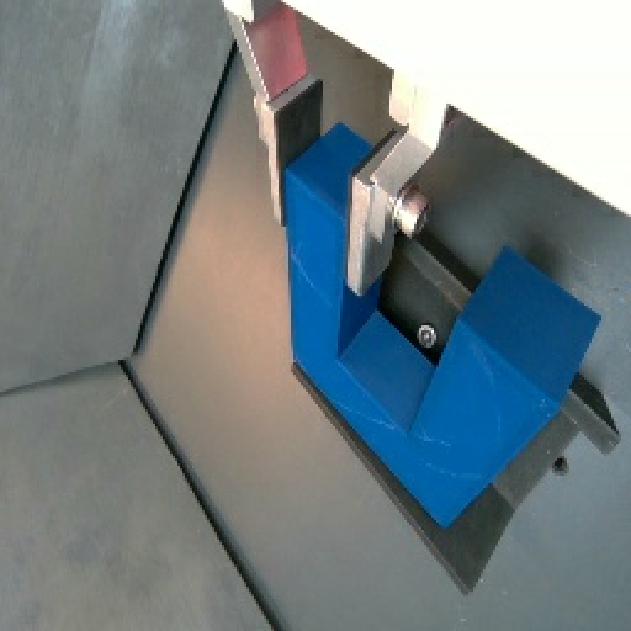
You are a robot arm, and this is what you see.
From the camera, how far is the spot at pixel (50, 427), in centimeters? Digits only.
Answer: 33.4
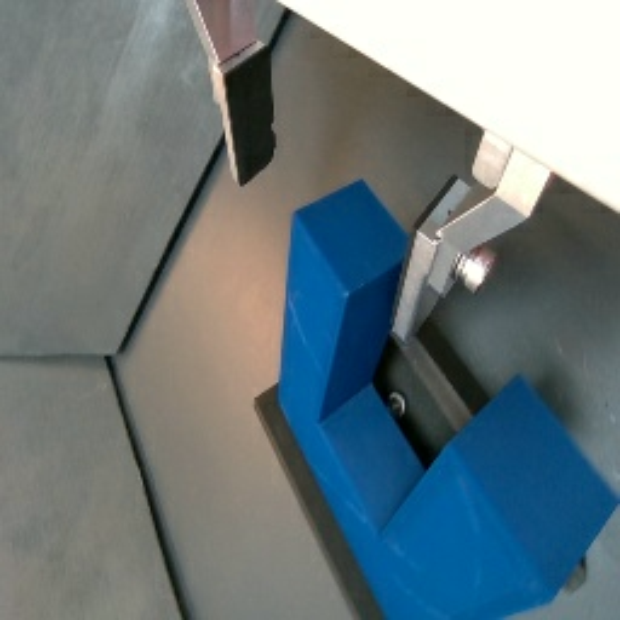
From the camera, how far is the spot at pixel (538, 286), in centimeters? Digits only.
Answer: 16.3
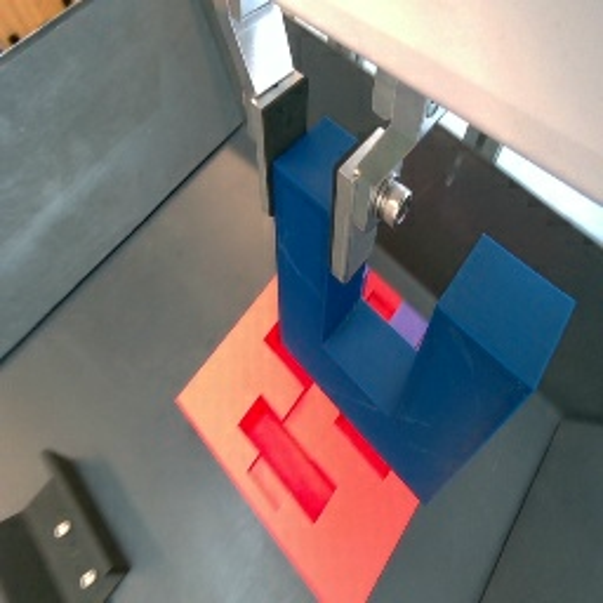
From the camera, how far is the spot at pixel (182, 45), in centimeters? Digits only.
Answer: 54.3
